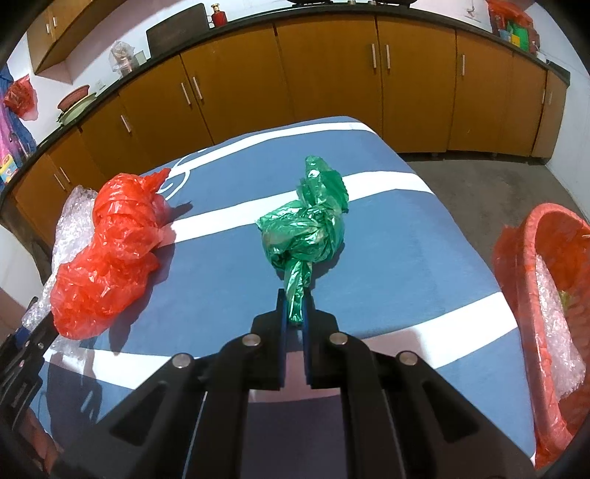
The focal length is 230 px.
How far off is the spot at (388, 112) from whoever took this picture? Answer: Around 790 mm.
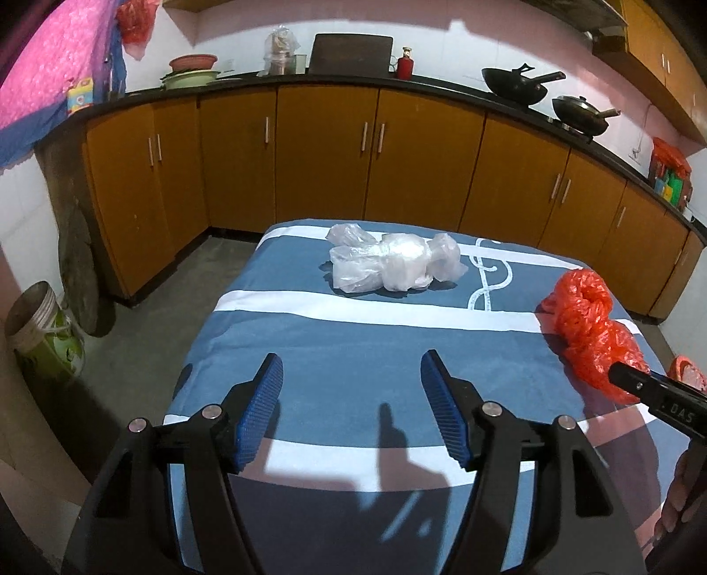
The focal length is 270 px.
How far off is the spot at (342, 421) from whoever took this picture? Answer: Around 152 mm.
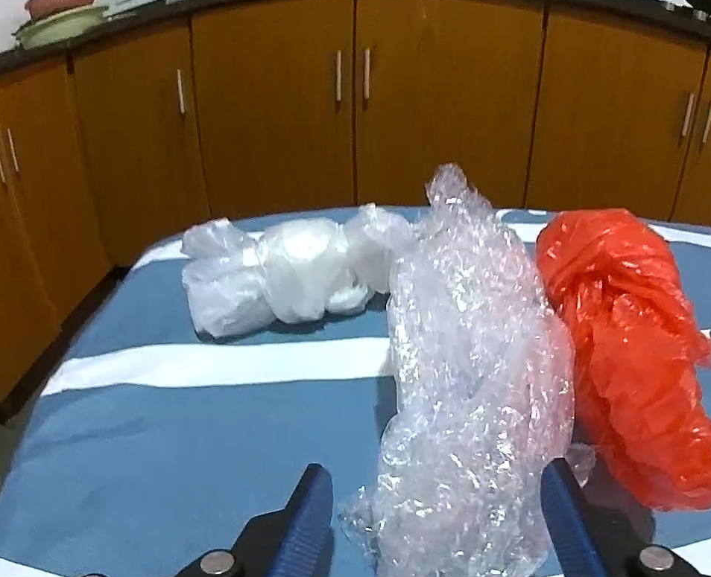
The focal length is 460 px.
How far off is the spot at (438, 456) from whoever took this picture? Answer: Around 111 mm.
